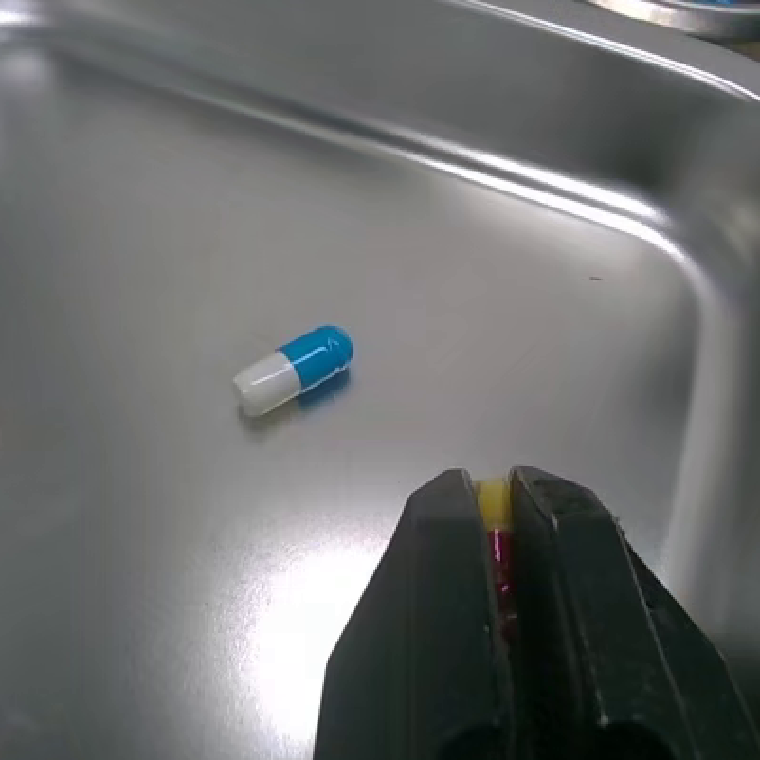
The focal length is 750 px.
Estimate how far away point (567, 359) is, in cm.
12.2
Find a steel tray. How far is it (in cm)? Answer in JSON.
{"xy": [609, 258], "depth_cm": 13.5}
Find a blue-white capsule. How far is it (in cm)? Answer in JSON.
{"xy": [319, 355], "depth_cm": 10.9}
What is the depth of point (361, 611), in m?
0.077
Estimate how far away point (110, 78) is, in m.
0.143
